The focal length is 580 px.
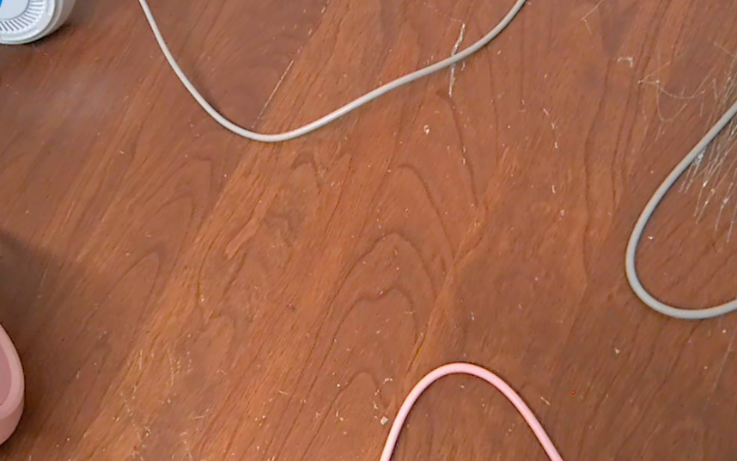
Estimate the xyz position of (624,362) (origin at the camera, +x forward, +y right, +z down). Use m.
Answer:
(0.267, 0.117, 0.058)

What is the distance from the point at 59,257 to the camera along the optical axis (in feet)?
1.144

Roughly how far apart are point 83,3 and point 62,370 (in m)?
0.276

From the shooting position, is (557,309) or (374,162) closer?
(557,309)

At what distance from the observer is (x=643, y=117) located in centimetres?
32.7

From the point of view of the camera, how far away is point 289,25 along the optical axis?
1.333ft

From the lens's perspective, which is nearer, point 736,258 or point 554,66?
point 736,258

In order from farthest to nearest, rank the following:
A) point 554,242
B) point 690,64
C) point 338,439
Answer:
point 690,64 > point 554,242 > point 338,439

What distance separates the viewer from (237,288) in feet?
1.044

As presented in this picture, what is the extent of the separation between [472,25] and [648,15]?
10.1 centimetres

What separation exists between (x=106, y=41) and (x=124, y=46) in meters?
0.017

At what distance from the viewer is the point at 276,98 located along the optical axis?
37.8 centimetres

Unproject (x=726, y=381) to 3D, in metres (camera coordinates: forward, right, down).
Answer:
(0.256, 0.158, 0.064)

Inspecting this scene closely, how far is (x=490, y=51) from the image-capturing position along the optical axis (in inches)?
14.42

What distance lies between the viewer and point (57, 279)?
0.342 m

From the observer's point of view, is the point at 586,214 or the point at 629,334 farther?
the point at 586,214

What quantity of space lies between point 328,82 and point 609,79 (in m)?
0.165

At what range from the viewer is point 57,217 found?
0.363m

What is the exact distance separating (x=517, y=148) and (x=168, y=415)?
23.1cm

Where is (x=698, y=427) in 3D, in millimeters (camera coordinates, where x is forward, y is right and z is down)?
(249, 143, 81)

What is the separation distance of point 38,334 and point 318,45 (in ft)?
0.790

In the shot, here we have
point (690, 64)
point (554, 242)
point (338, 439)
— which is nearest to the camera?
point (338, 439)

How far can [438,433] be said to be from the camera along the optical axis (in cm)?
26.5
